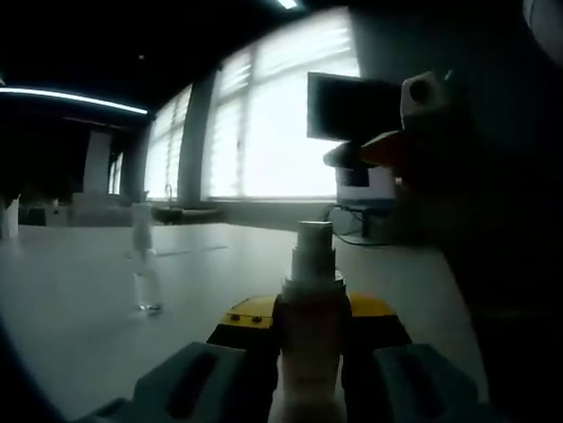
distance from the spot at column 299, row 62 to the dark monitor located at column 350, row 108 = 41.9 inches.
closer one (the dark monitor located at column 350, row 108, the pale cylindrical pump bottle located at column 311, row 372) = The pale cylindrical pump bottle.
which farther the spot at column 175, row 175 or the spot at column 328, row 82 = The spot at column 175, row 175.
